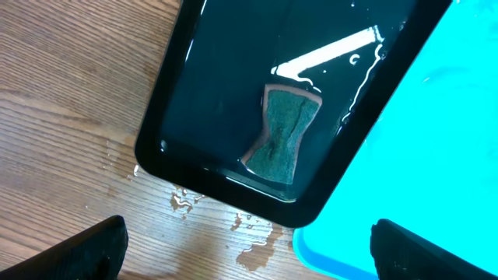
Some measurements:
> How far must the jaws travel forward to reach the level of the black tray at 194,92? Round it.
17 cm ahead.
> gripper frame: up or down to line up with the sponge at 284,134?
You'd move down.
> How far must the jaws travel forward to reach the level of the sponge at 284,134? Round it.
14 cm ahead.
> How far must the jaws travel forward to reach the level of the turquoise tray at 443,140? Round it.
16 cm ahead.
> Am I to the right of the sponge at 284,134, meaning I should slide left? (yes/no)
no
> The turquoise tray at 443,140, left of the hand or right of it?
It's right for the turquoise tray at 443,140.
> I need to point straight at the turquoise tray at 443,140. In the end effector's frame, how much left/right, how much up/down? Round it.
It's 20 cm right and 4 cm down.
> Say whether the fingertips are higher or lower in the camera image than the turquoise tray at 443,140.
The fingertips are lower in the camera image.
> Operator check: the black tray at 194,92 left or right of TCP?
Left.
